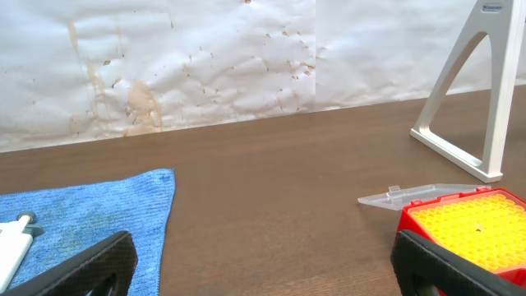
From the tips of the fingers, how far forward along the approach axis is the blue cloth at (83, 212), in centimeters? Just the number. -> 20.5
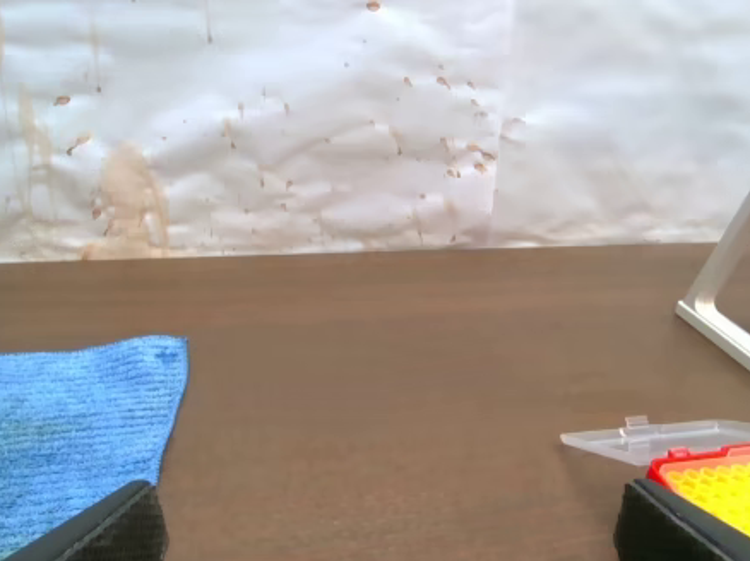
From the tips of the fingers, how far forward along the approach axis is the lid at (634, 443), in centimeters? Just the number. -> 22.8
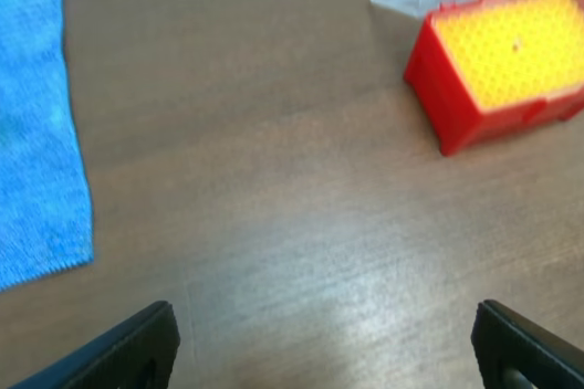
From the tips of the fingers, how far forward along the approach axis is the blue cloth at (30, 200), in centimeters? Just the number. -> 12.7
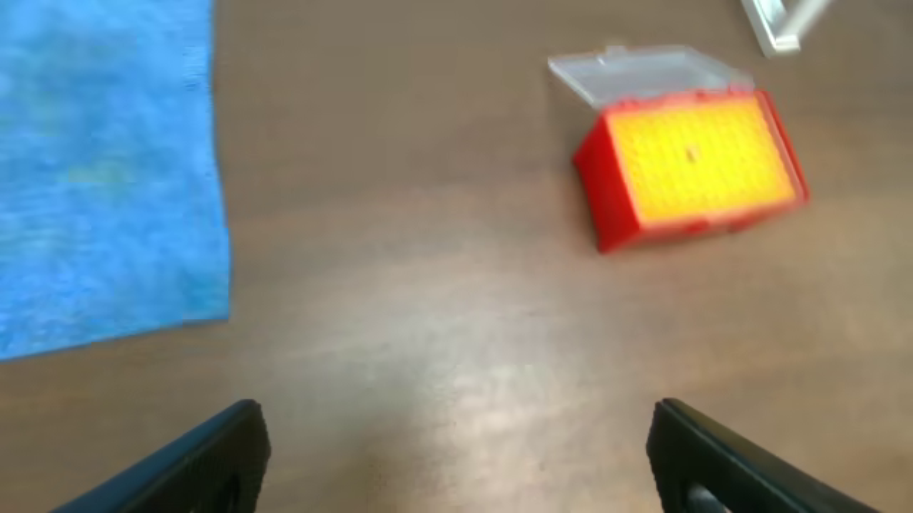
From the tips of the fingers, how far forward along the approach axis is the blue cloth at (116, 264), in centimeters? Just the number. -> 17.5
